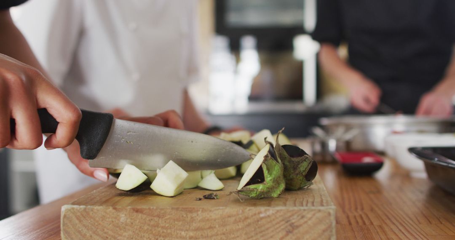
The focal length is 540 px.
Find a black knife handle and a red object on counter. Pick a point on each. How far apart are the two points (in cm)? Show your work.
Black knife handle: pixel (85, 132), depth: about 71.7 cm
Red object on counter: pixel (359, 162), depth: about 99.8 cm
Offset across the image: about 44.1 cm
Depth offset = 99.8 - 71.7 = 28.1 cm
Total distance = sqrt(offset across the image^2 + depth offset^2) = sqrt(44.1^2 + 28.1^2) = 52.3 cm
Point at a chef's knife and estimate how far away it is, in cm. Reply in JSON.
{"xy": [145, 145], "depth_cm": 76.0}
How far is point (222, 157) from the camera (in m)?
0.798
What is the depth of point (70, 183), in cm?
128.7
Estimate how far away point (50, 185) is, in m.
1.299
